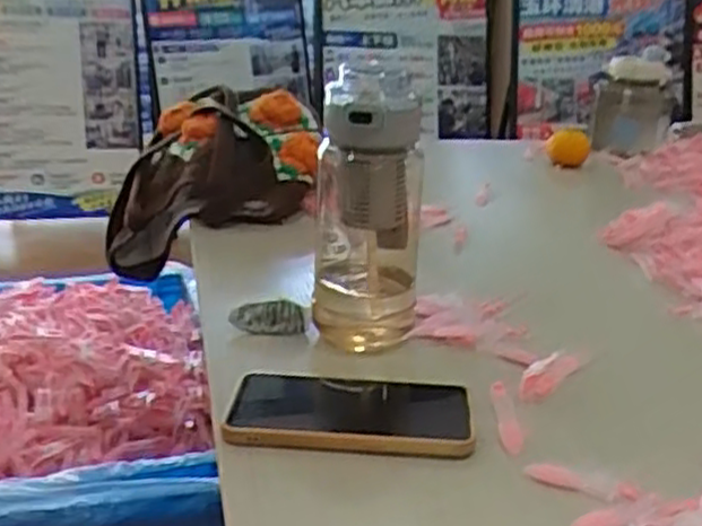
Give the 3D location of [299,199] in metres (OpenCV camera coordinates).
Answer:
(-0.057, -0.070, 0.922)

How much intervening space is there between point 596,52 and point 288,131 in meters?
1.94

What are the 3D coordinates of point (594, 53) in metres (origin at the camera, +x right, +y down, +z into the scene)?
(0.772, -0.667, 2.618)

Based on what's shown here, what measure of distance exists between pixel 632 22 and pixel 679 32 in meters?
0.16

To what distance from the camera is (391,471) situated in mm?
501

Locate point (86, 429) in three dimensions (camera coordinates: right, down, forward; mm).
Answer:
(-345, 218, 1111)

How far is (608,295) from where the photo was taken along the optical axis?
0.75m

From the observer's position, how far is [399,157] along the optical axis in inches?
22.73

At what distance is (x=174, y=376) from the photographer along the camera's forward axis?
4.083 feet

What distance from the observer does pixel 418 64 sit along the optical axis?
106.59 inches

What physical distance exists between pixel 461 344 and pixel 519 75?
203.8 cm

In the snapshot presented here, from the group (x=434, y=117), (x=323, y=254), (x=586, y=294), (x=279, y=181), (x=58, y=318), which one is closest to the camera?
(x=323, y=254)

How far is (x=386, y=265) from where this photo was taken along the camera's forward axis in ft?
2.13

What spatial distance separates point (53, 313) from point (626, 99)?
96.5 centimetres

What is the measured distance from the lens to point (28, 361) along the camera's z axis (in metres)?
1.22

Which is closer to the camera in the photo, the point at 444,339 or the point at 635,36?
the point at 444,339

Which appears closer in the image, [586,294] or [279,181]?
[586,294]

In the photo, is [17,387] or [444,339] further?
[17,387]

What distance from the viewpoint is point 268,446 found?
0.51m

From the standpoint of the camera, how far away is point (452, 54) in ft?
8.88

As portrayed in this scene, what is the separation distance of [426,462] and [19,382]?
875 mm

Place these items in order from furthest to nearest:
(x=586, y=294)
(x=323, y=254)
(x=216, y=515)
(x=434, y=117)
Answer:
(x=434, y=117), (x=216, y=515), (x=586, y=294), (x=323, y=254)

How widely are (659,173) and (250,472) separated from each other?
0.85 m
